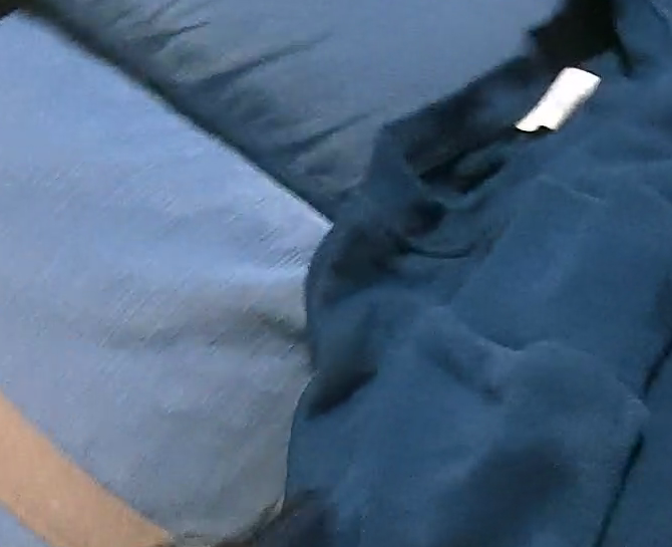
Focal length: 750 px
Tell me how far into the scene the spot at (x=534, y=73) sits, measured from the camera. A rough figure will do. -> Roughly 36 cm from the viewpoint.
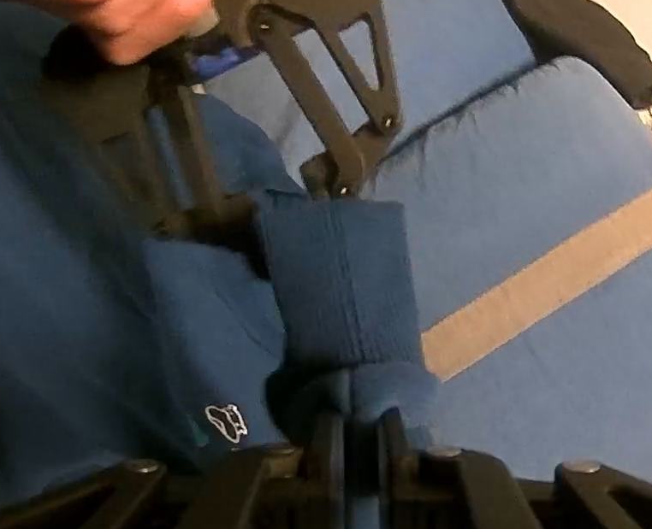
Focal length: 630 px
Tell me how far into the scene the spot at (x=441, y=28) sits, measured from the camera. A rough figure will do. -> Roughly 59 cm from the viewpoint.
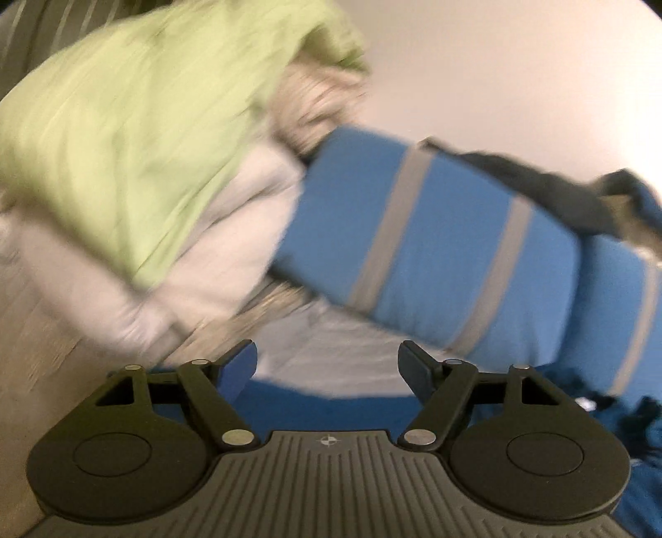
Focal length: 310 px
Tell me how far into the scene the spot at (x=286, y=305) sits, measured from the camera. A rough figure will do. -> Roughly 52 cm from the viewpoint.
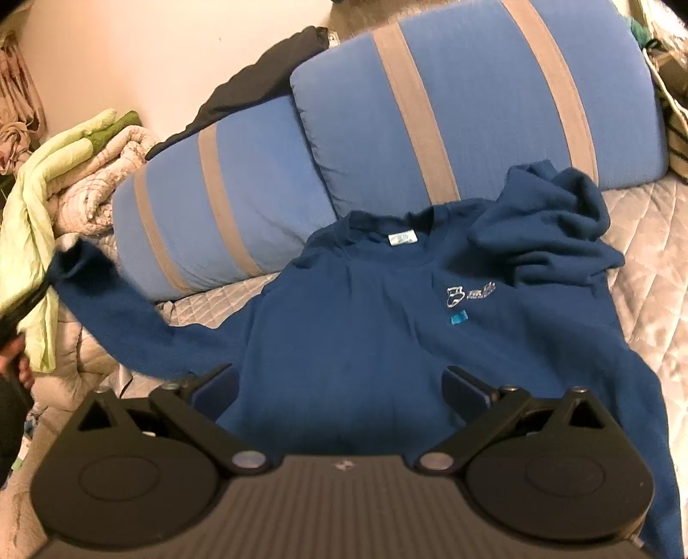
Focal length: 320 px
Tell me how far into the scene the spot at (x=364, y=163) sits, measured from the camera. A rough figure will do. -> Roughly 44 cm from the viewpoint.
